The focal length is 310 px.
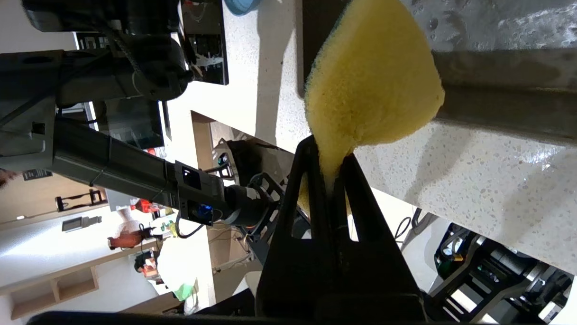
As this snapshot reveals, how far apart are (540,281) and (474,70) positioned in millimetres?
758

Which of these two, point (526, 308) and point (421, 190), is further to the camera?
point (526, 308)

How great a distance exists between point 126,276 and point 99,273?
0.38m

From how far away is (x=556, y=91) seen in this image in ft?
1.21

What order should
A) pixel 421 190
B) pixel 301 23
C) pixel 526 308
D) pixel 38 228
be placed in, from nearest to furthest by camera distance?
pixel 421 190 → pixel 301 23 → pixel 526 308 → pixel 38 228

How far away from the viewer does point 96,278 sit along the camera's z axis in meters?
4.59

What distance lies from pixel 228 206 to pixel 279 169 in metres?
1.69

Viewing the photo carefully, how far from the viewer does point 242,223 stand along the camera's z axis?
2.155 ft

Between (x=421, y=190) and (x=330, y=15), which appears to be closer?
(x=421, y=190)

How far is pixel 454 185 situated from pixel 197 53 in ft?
2.60

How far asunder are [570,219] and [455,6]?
1.157 ft

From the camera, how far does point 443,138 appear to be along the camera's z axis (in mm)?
299

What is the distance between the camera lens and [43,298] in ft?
14.32

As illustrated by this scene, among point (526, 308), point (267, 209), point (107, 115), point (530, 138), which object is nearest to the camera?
point (530, 138)

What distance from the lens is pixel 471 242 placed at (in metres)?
0.96

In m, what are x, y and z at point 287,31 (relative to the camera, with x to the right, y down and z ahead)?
(-0.002, -0.215, 0.500)

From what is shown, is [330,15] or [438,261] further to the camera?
[438,261]

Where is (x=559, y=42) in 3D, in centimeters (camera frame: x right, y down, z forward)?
(32.3, -14.3, 35.4)

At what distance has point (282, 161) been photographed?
2277mm

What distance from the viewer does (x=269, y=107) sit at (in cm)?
59.9

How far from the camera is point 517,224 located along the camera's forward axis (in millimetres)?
257

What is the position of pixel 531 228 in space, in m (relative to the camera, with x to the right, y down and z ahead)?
(0.202, 0.055, 0.249)

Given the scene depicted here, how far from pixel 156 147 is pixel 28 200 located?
2.33 metres
